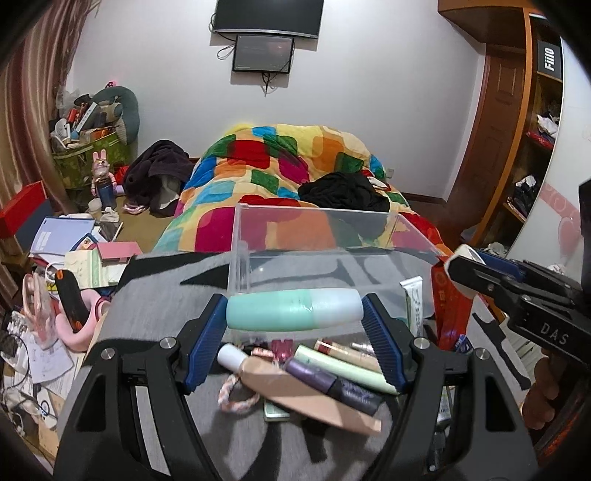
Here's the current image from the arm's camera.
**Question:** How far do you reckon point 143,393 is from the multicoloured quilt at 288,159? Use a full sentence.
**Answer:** A string stretched from point 143,393 to the multicoloured quilt at 288,159 would measure 82.8 centimeters.

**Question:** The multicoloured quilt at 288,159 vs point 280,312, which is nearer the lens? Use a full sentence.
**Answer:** Of the multicoloured quilt at 288,159 and point 280,312, the shallower in depth is point 280,312.

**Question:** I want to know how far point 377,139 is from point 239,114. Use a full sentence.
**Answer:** Measured in 3D, the distance from point 377,139 to point 239,114 is 115.4 centimeters.

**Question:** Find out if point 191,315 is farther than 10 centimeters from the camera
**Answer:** Yes.

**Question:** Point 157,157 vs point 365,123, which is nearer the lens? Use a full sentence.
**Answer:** Of point 157,157 and point 365,123, the lower depth value goes to point 157,157.

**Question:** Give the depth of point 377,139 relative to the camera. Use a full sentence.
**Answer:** Point 377,139 has a depth from the camera of 173.4 centimeters.

